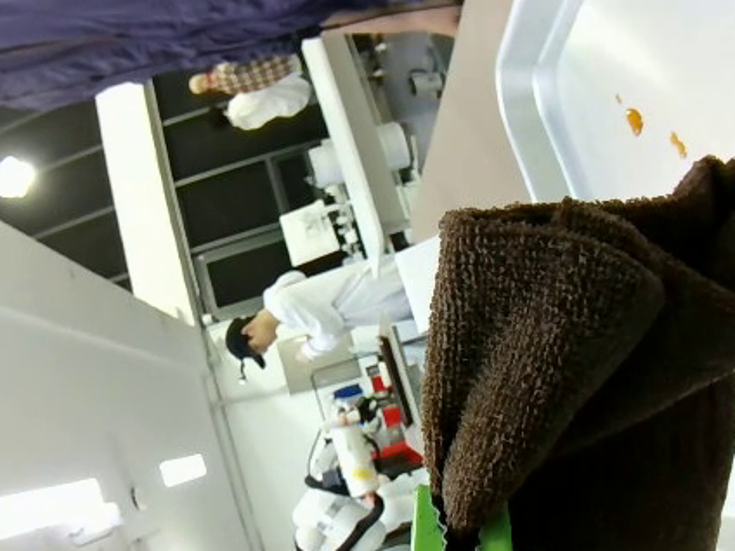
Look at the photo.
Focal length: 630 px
As the crow flies, the surface at (174, 390) to the surface at (129, 142) is 8.4 ft.
The vector from the surface at (238, 137) to the surface at (163, 479) has a length of 11.4 ft.
From the look of it, the surface at (4, 378) is 8.2 ft from the camera.
Of the surface at (129, 142) and the surface at (163, 479), the one with the larger depth is the surface at (129, 142).
